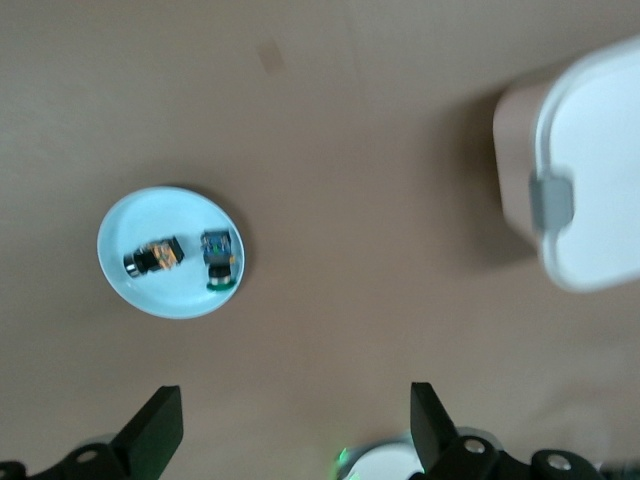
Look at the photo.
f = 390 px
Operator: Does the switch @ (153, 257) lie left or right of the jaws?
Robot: left
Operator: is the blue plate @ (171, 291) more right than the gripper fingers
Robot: No.
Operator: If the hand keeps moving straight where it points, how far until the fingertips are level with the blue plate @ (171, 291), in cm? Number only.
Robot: 37.6
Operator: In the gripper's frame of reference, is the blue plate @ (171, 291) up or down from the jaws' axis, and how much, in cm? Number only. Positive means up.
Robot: -3.7
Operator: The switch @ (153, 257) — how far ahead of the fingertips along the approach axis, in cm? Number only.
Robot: 33.5
